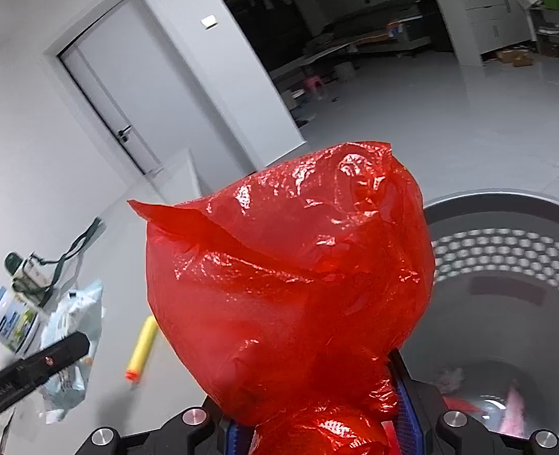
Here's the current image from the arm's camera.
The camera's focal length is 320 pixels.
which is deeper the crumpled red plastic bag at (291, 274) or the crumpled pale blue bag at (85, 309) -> The crumpled pale blue bag
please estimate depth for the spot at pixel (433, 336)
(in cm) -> 31.5 cm
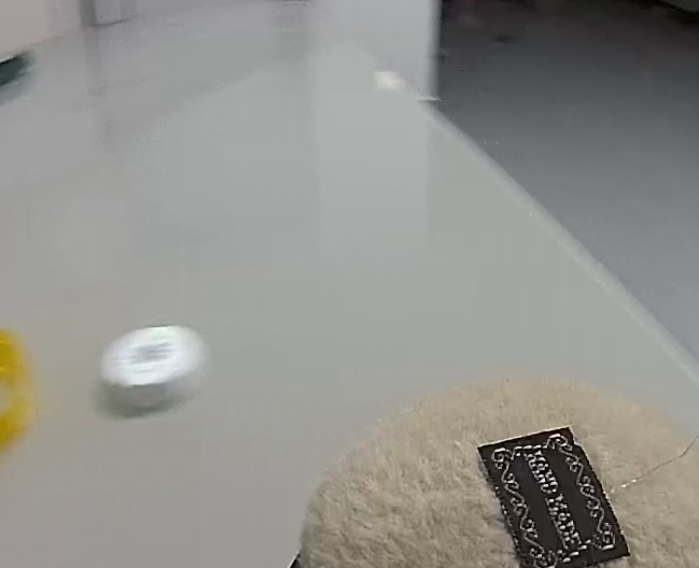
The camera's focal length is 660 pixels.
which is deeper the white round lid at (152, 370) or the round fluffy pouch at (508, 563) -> The white round lid
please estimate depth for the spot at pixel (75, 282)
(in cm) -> 36.0 cm
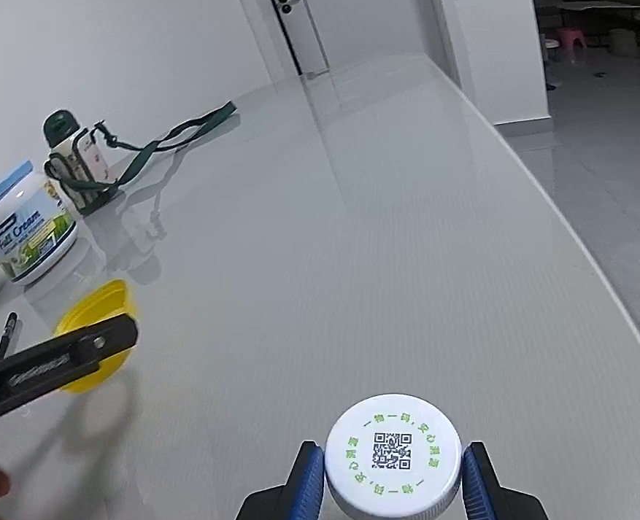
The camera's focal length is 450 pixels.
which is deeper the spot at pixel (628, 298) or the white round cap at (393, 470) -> The spot at pixel (628, 298)
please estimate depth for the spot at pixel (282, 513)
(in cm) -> 8.3 cm
